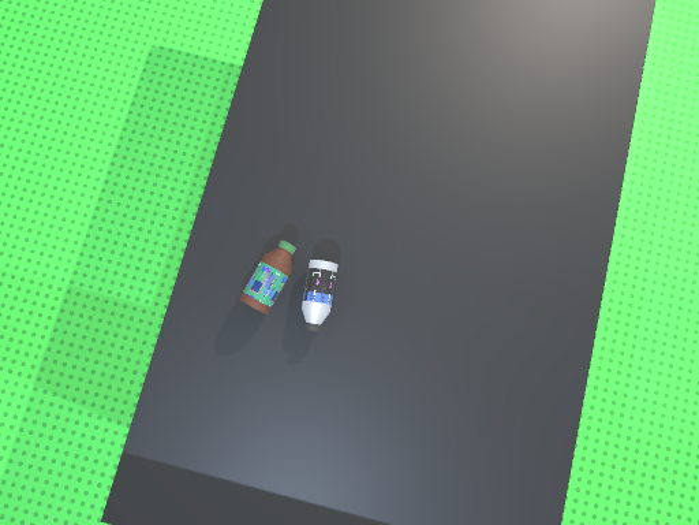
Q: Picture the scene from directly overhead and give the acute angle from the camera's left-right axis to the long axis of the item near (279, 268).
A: 61 degrees
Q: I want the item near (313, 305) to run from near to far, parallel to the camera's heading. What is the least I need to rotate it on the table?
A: 6 degrees
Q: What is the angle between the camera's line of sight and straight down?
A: 9 degrees
